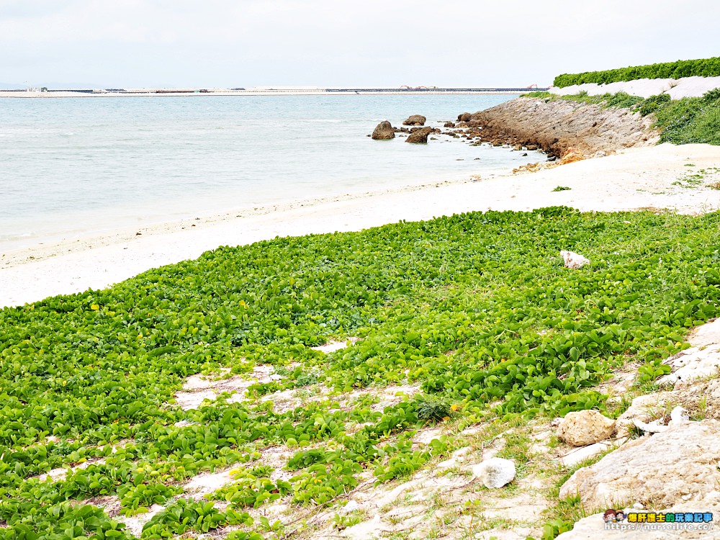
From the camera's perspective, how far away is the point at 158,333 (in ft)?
35.9

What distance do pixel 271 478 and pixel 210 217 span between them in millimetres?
21710

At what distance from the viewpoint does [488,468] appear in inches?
206

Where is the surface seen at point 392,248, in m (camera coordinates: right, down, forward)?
(0.87, -0.57, 15.55)

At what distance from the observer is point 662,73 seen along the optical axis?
49.8 m

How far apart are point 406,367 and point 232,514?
3892 mm

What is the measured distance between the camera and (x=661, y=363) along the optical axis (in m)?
6.77

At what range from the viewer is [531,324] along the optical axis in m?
8.80

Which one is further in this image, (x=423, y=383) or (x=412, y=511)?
(x=423, y=383)

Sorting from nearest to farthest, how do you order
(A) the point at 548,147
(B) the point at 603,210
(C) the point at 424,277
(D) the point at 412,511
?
(D) the point at 412,511
(C) the point at 424,277
(B) the point at 603,210
(A) the point at 548,147

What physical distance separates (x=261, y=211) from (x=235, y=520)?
22.9 metres

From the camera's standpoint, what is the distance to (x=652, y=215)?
16.3 meters

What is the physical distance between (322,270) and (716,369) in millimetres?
9378

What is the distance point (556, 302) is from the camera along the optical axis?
9.53m

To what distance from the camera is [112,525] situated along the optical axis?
213 inches

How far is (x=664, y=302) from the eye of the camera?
8.52 metres

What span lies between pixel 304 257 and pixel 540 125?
52079 millimetres

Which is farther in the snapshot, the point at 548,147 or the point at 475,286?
the point at 548,147

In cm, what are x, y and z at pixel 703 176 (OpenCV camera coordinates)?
(1291, -353, 2195)

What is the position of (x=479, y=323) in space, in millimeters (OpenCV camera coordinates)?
(1923, 860, 9359)

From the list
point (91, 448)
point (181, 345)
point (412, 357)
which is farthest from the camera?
point (181, 345)

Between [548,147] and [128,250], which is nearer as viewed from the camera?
[128,250]

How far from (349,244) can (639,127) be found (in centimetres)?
3430
